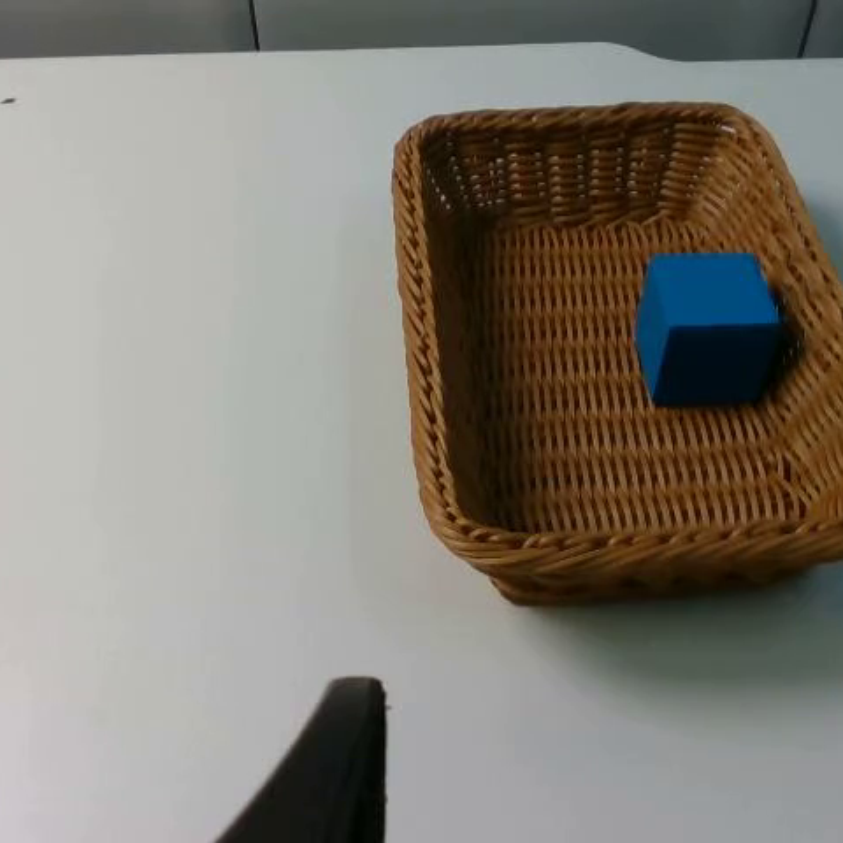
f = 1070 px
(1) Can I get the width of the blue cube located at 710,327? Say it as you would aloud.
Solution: Seven centimetres
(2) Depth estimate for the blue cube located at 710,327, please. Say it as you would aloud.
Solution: Forty-eight centimetres
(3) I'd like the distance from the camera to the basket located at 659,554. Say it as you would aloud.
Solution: Forty centimetres
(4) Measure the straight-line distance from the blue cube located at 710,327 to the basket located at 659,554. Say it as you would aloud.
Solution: Thirteen centimetres
